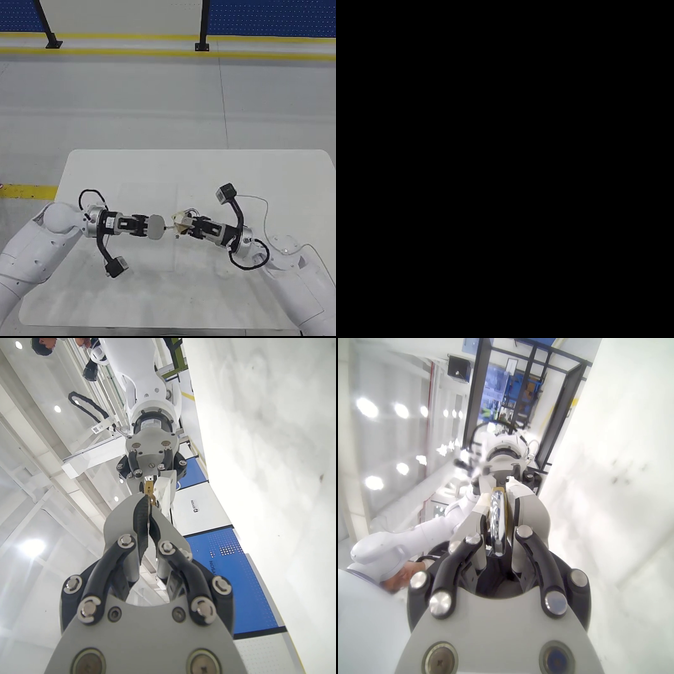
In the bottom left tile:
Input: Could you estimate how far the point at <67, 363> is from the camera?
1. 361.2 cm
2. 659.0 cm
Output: 1
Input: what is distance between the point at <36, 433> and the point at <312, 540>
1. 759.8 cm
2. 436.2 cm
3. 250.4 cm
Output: 2
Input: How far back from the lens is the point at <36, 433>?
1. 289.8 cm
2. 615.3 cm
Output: 1
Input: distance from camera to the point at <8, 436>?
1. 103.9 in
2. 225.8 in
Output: 1
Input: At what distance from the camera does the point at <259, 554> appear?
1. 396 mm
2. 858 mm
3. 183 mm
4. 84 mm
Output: 1
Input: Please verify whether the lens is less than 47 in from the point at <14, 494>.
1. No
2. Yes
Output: 1
